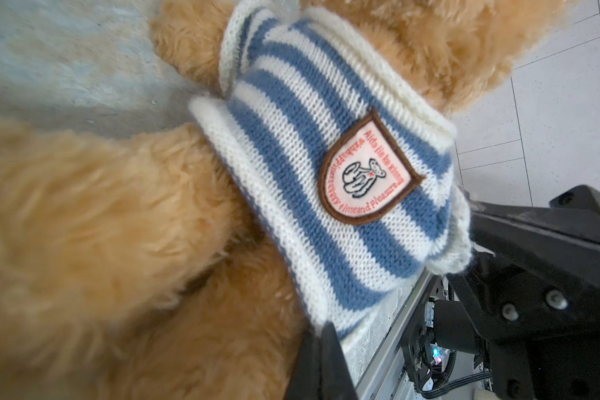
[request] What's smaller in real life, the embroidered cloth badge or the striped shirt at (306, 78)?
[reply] embroidered cloth badge
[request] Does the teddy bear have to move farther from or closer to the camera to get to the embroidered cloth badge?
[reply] farther
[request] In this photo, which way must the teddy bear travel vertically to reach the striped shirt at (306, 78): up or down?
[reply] up
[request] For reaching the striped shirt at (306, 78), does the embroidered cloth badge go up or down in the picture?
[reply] up
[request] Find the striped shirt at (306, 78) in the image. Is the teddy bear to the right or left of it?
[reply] left
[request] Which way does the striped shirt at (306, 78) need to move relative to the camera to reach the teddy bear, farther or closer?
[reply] closer
